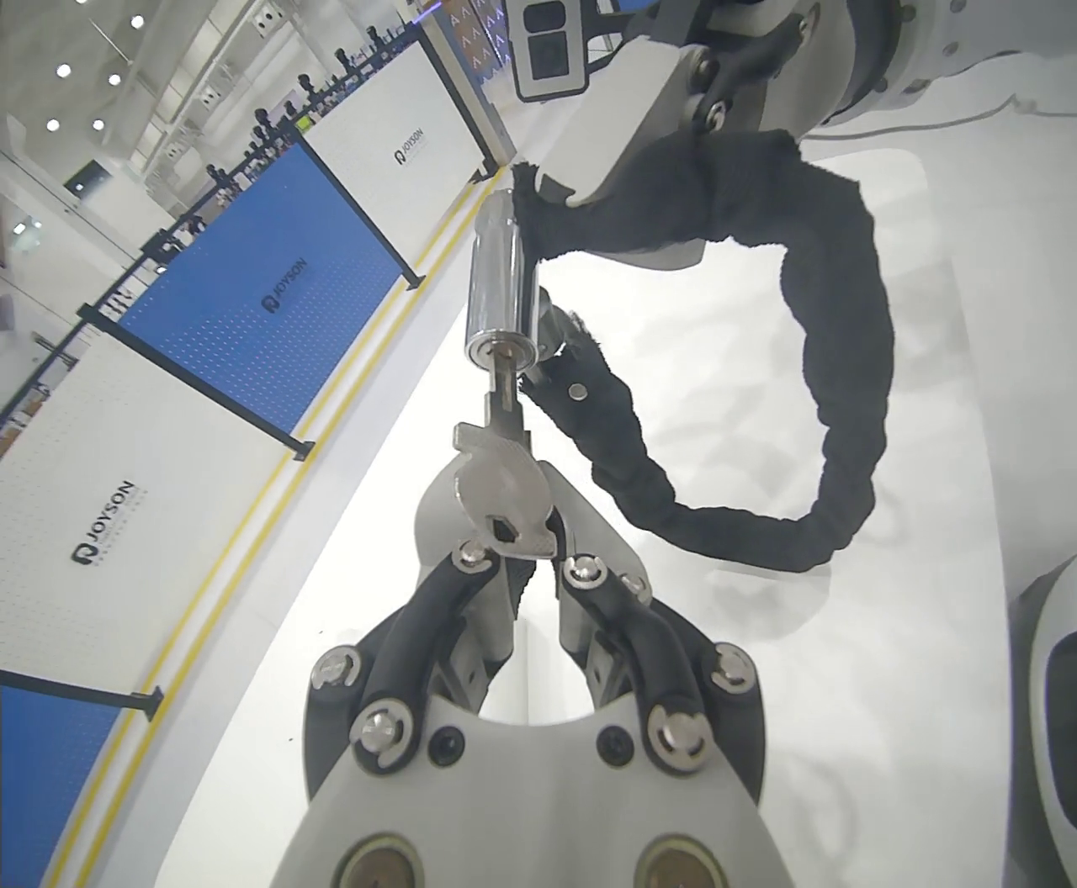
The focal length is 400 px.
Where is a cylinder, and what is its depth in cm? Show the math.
Position in the image: (502, 297)
Opposite edges: (470, 281), (535, 281)
Size in pixels = 535 - 470 = 65 px
Real size ≈ 1.7 cm
Depth = focal length * real size / size in pixels = 400 * 1.7 / 65 = 10.5 cm
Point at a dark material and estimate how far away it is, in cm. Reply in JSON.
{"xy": [745, 186], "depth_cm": 9.1}
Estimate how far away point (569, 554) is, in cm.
9.8
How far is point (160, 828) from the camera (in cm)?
146.7
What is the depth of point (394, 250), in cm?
277.9
